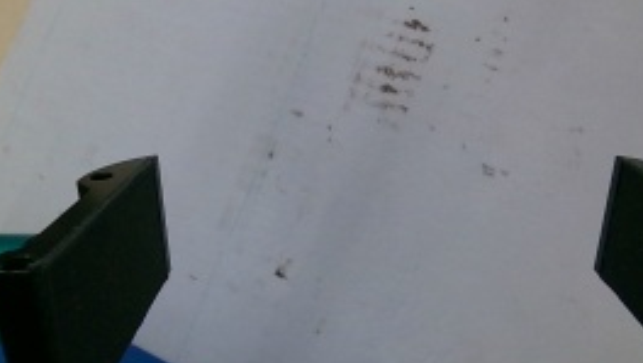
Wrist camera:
Quick one: depth of the point at (x=96, y=98)? -> About 36.8 cm
50 cm — is the point at (x=225, y=361) closer than that to the camera? Write 1 for yes and 0 for no. -> 1
Please compare the point at (x=624, y=337) and the point at (x=76, y=10) and say which is nearer to the camera. -> The point at (x=624, y=337)
